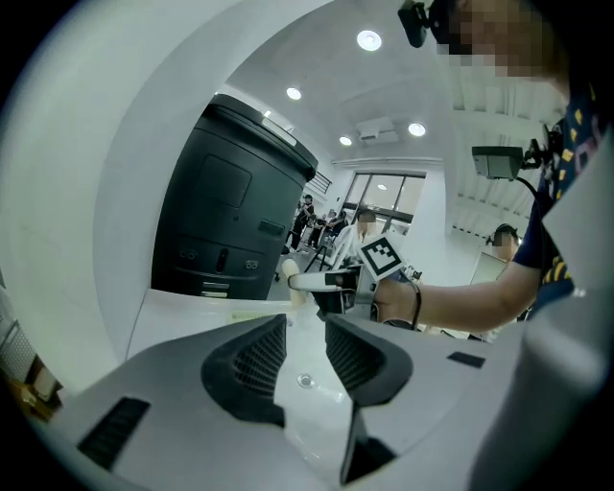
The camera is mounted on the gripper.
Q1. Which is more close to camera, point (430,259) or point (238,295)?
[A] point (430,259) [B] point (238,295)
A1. [B] point (238,295)

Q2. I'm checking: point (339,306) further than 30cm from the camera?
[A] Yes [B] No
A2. [B] No

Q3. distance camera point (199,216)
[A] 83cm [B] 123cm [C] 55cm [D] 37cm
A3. [D] 37cm

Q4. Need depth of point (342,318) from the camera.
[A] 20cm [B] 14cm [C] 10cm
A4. [C] 10cm

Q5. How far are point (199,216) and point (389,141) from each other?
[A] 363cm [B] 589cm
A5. [B] 589cm

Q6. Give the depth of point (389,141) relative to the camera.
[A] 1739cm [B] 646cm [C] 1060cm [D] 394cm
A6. [D] 394cm

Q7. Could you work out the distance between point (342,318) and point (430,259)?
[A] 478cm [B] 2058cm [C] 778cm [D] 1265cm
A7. [A] 478cm

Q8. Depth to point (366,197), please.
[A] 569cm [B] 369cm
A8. [A] 569cm

